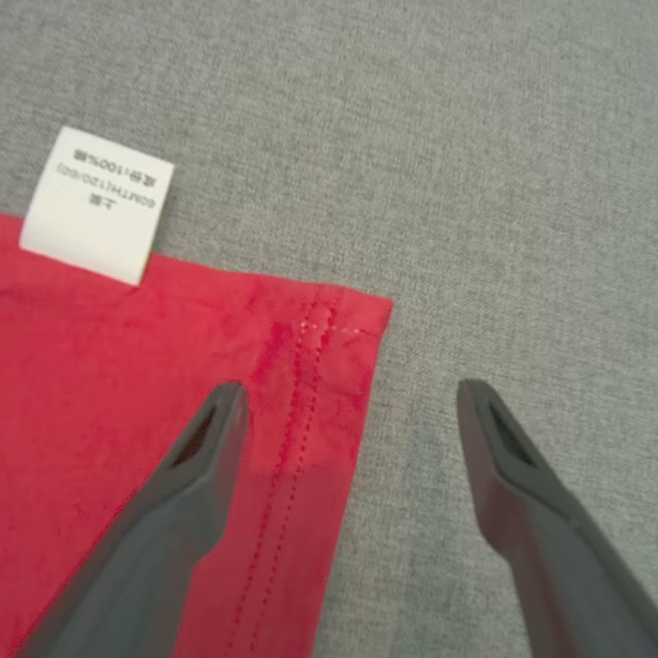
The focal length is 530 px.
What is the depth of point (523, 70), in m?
0.17
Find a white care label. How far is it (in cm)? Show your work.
Location: (90, 223)
Edge pixels: (77, 266), (117, 144)
Apparent size = sqrt((117 - 77)**2 + (266 - 144)**2) = 128 px
Real size ~ 3.0 cm
Depth = focal length * real size / apparent size = 530 * 3.0 / 128 = 12.4 cm
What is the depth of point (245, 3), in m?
0.16
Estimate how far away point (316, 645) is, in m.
0.12
